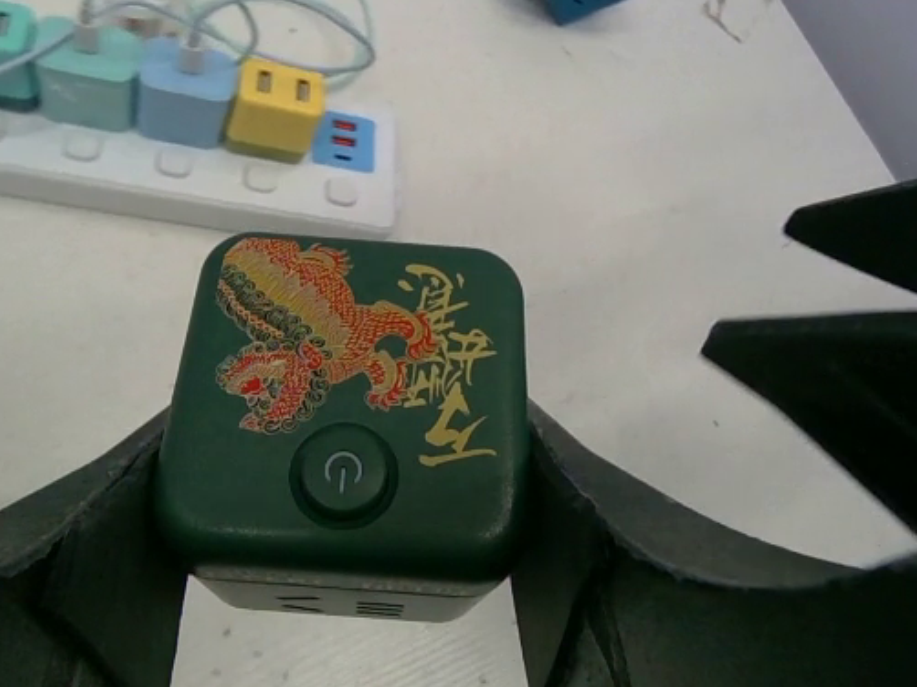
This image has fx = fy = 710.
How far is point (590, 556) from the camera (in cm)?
8.2
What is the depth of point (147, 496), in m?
0.10
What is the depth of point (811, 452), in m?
0.45
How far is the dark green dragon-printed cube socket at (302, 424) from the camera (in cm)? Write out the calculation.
Actual size ≈ 5.4 cm
Endpoints: (170, 416), (527, 439)
Apparent size = √((527 - 170)² + (439 - 416)²) = 358 px
Depth = focal length · actual size / apparent size = 710 · 5.4 / 358 = 10.7 cm
